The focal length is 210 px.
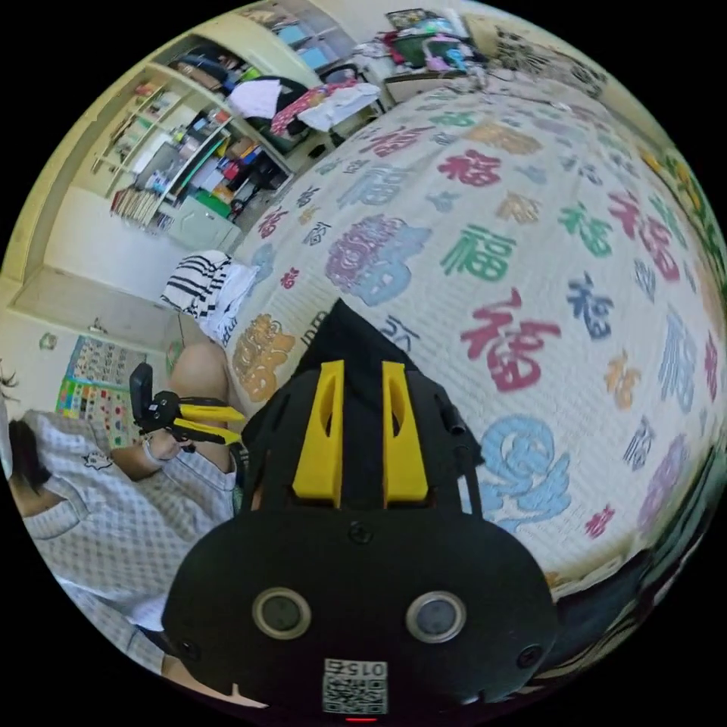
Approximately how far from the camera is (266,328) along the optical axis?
42.4cm

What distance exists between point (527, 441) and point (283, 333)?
0.43m

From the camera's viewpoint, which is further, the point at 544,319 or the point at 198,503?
the point at 198,503

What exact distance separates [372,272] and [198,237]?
2140 mm

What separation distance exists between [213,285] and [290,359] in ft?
1.01

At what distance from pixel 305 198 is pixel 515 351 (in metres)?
0.63

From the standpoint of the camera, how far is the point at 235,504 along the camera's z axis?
0.39 metres

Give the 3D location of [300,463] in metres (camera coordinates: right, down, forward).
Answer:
(-0.022, 0.032, 0.066)

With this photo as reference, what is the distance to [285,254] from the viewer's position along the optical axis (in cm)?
44.6

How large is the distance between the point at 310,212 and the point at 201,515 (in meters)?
0.75

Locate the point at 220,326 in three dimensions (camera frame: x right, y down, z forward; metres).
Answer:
(-0.380, -0.115, 0.483)

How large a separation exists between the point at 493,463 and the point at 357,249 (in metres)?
0.39

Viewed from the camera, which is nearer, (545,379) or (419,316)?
(545,379)

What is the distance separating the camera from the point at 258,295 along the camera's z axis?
1.506 feet

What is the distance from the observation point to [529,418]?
0.20 meters

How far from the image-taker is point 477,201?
265 mm

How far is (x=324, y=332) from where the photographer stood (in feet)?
1.14

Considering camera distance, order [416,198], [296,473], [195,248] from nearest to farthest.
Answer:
[296,473] → [416,198] → [195,248]

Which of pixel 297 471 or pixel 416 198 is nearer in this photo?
pixel 297 471

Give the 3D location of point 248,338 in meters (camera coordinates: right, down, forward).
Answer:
(-0.266, -0.070, 0.446)

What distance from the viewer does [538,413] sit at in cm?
19.7

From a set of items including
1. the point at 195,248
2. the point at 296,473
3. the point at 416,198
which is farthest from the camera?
the point at 195,248

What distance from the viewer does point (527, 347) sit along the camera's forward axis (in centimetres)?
21.3
